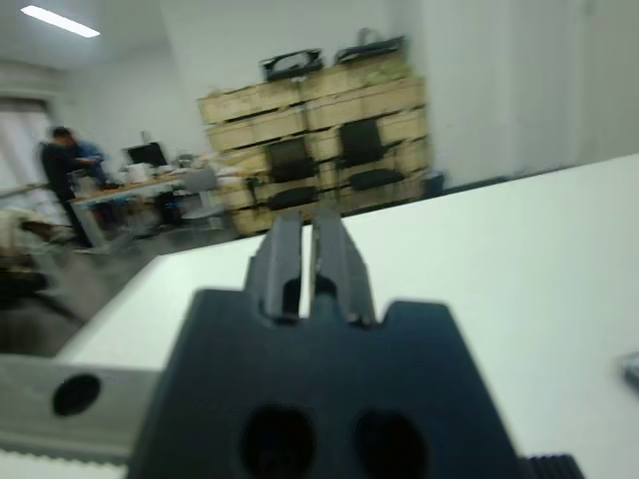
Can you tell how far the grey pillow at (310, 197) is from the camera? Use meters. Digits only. Not visible
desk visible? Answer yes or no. Yes
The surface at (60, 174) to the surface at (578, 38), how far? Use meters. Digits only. 4.46
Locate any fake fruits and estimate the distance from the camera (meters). No fake fruits in this image
